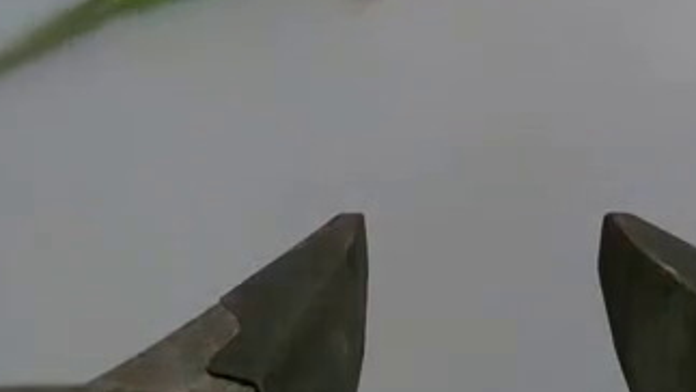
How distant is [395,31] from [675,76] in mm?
171

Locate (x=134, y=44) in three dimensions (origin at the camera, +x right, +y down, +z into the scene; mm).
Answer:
(-94, -68, 315)

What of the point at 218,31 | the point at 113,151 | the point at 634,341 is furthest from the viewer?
the point at 218,31

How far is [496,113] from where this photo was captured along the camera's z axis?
13.59 inches

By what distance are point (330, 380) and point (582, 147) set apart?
11.67 inches

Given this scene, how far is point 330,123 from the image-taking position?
12.64 inches

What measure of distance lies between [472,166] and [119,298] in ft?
0.532

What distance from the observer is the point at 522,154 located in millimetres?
339

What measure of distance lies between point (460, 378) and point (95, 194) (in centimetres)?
16.1

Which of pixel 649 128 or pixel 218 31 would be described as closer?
pixel 218 31

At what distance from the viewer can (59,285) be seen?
10.51 inches

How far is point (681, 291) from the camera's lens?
0.250 ft

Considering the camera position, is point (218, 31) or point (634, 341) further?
point (218, 31)

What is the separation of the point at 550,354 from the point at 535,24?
0.600 ft

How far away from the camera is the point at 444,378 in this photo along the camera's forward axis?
0.935 feet

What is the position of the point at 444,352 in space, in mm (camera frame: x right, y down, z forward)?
(40, 63, 289)

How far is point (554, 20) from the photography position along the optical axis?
382mm

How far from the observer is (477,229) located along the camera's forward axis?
31.6 cm

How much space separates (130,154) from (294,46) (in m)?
0.092

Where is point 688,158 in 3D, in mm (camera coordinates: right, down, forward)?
(185, -20, 362)

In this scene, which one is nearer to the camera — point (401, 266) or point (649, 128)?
point (401, 266)

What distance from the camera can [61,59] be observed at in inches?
11.95

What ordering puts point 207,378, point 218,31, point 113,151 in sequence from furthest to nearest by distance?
point 218,31 → point 113,151 → point 207,378
